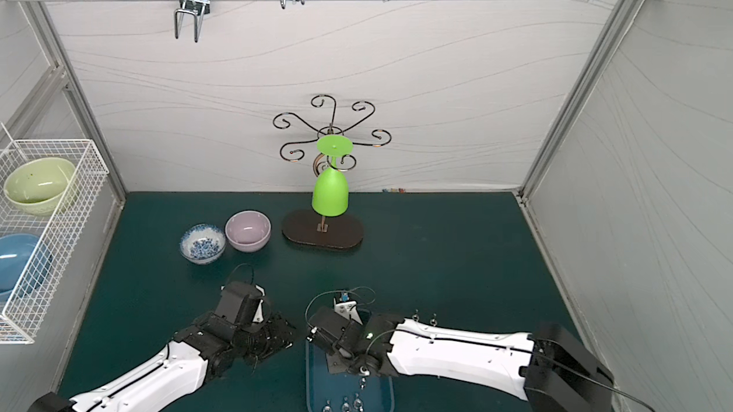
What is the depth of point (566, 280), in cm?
110.5
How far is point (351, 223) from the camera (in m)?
1.14
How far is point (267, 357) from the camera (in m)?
0.78
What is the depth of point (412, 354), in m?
0.56
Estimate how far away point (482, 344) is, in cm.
51.6
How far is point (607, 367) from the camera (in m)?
0.96
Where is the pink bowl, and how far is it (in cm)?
(249, 231), 110.3 cm
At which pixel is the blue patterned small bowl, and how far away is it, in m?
(200, 245), 1.103 m
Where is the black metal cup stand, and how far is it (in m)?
(329, 224), 1.137 m
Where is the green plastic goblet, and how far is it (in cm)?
(330, 186), 92.7 cm
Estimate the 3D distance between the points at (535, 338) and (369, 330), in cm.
22.0
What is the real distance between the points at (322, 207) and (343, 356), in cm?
39.6
